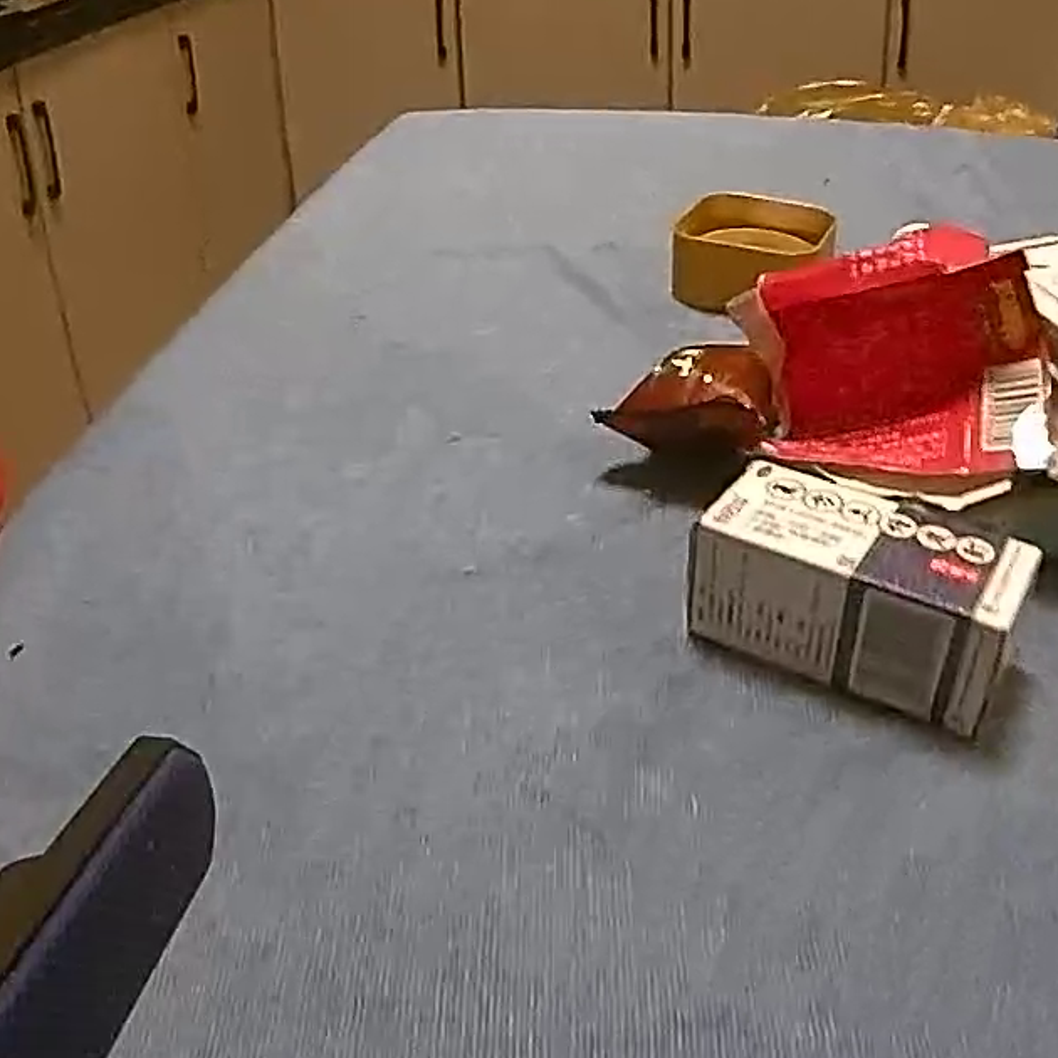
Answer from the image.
Shove the brown packet at (697, 393) toward the red wrapper: does it go right or left in this picture?
right
Between the brown packet at (697, 393) and the image centre, which has the smaller pixel x-coordinate, the centre or the object?
the centre
